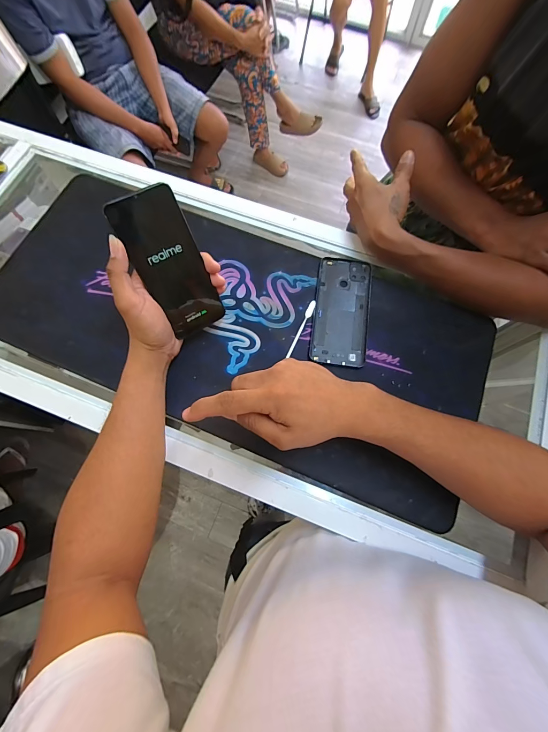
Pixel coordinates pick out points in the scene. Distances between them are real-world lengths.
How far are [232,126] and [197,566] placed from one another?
91.96 inches

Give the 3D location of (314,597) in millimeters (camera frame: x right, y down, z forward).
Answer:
(31, 177, 233)

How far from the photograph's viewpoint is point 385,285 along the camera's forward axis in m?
0.45

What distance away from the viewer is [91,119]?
1.16m

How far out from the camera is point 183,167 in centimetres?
168.1

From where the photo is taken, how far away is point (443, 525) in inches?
13.89

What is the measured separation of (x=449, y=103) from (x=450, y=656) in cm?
60.3

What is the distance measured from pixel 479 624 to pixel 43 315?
22.13 inches

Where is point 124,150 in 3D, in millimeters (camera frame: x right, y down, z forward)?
(-585, -842, 1194)

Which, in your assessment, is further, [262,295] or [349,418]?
[262,295]

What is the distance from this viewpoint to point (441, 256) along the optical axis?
1.286 ft

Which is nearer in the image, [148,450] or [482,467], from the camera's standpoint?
[482,467]

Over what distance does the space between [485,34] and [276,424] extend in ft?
1.66

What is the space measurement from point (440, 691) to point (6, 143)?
2.815ft

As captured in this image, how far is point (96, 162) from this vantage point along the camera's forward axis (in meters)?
0.51

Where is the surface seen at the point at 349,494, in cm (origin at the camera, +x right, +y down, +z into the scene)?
(8.9, 15.2, 36.2)

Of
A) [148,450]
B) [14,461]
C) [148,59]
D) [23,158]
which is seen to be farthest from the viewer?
[14,461]

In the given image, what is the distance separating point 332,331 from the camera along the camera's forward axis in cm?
42.3

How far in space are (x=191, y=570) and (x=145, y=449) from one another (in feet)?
3.86

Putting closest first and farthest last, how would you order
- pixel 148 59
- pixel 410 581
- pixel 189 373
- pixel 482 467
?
pixel 410 581, pixel 482 467, pixel 189 373, pixel 148 59

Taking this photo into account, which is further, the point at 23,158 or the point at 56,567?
the point at 23,158

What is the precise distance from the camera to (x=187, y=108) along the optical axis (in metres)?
1.27

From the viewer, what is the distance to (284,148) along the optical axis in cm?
181.9
